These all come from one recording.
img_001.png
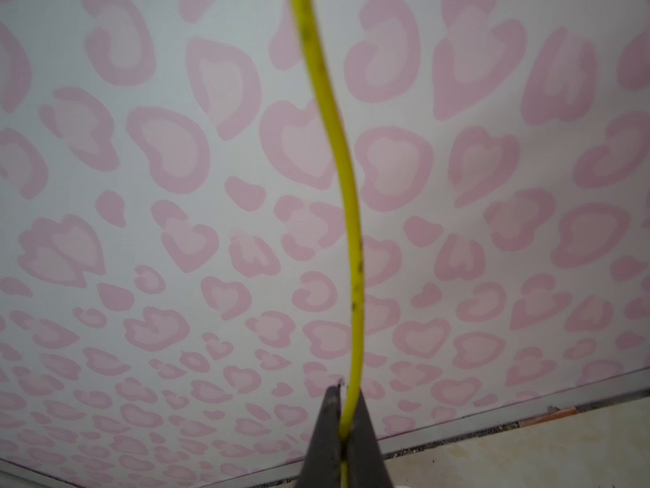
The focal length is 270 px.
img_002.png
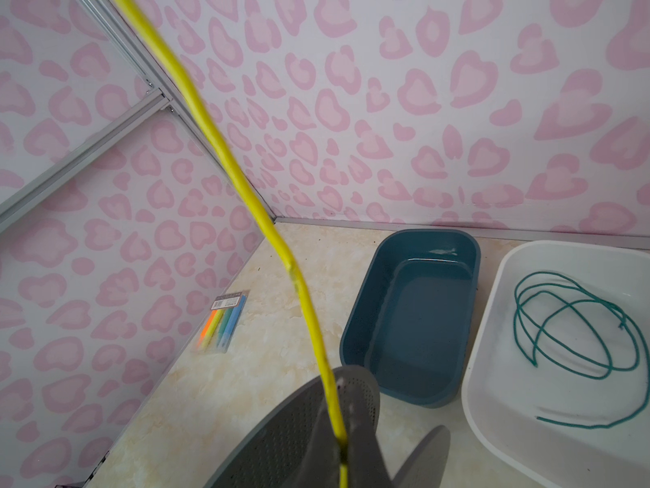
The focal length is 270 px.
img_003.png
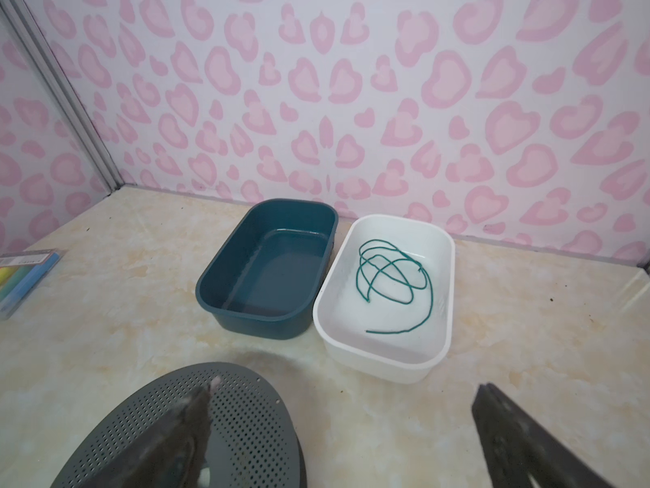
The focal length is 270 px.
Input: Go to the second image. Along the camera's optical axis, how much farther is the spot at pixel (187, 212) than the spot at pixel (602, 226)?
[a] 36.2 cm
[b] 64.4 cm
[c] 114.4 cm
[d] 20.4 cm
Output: [a] 36.2 cm
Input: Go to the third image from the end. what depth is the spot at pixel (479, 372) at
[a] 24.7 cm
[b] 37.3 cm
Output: [b] 37.3 cm
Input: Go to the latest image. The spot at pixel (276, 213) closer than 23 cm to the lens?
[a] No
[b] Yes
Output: [a] No
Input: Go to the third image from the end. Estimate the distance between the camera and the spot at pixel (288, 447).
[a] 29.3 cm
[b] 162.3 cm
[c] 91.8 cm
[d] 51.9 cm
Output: [d] 51.9 cm
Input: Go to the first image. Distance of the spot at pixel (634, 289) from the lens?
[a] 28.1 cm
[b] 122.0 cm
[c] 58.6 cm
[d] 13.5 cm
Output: [a] 28.1 cm
